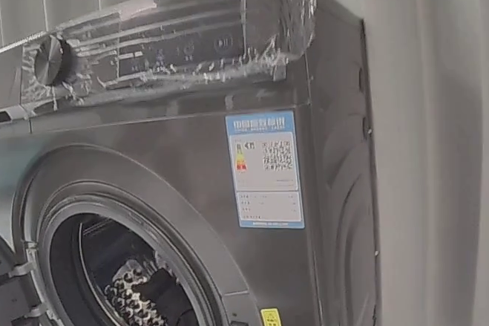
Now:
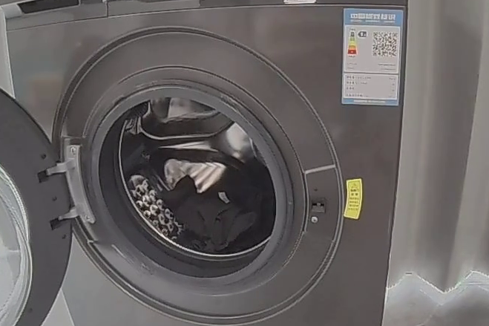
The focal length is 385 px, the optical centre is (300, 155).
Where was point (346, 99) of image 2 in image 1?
[243, 221]
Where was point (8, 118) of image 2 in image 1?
out of view
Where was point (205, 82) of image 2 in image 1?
[118, 199]
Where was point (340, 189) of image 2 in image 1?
[258, 318]
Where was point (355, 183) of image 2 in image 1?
[270, 313]
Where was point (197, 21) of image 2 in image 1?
[97, 138]
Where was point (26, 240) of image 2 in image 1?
out of view
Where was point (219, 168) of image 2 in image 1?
hidden
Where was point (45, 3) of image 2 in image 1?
out of view
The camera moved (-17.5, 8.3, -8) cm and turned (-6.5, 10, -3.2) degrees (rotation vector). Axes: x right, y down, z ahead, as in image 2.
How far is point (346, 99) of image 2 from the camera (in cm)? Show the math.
In image 1: (243, 221)
Lens distortion: small
With the camera's turn undone = (243, 221) rotated by (6.5, -10, 3.2) degrees = (170, 173)
Parallax in x = 170 - 346 = -176 px
Pixels from centre = 170 - 300 = -130 px
Depth = (focal length * move right - pixels from centre * move ahead) / parallax = (385 * (-17.5) - (-130) * (-8)) / (-176) = (-6737.5 - 1040) / (-176) = -7777.5 / (-176) = 44.2 cm
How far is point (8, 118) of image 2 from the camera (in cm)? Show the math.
In image 1: out of view, so can't triangulate
Estimated depth ~ 43.9 cm
